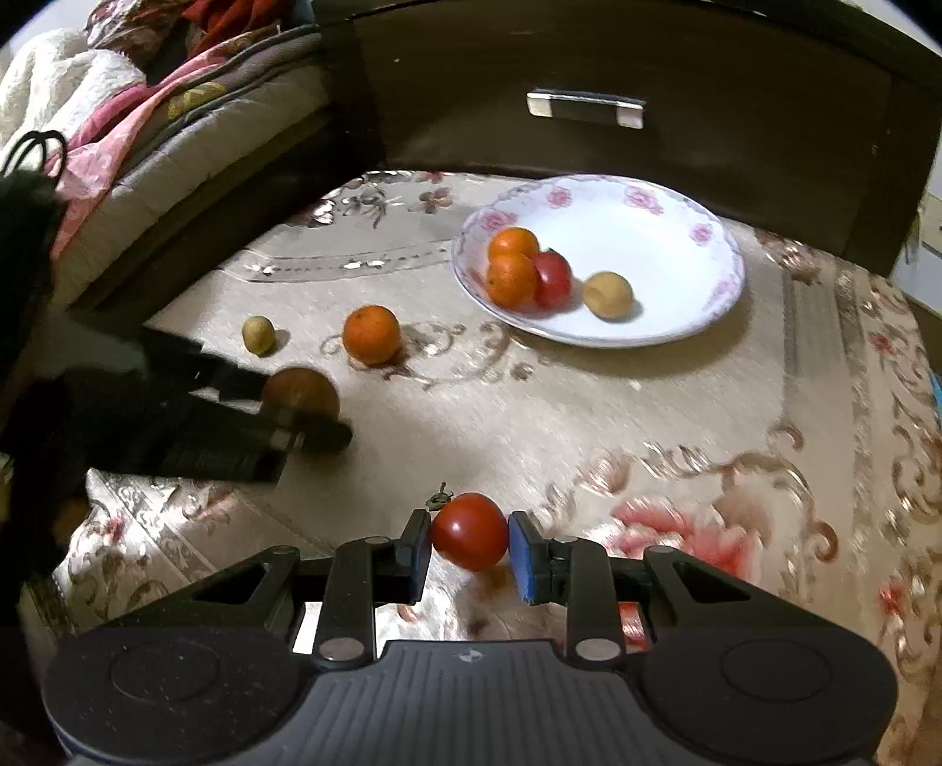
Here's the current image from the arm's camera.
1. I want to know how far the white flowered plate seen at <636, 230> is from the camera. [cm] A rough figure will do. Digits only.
28
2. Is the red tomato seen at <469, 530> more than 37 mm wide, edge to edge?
Nope
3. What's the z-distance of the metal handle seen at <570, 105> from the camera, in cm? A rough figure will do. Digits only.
26
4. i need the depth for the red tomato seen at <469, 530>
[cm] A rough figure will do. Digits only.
13
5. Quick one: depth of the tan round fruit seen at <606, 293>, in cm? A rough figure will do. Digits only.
22
